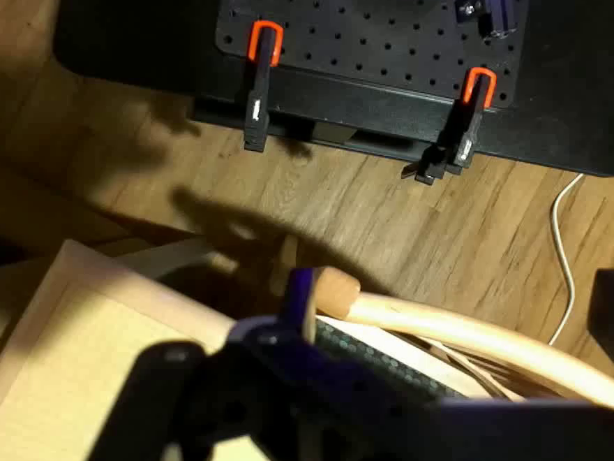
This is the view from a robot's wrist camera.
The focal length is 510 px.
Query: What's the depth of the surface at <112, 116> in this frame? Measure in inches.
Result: 48.6
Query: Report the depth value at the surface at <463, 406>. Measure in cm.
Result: 9.5
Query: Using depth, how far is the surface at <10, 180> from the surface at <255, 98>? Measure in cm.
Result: 75.4
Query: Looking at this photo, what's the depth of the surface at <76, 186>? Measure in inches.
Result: 48.7
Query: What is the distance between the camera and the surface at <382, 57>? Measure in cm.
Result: 49.8
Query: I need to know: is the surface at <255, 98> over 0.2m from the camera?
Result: yes
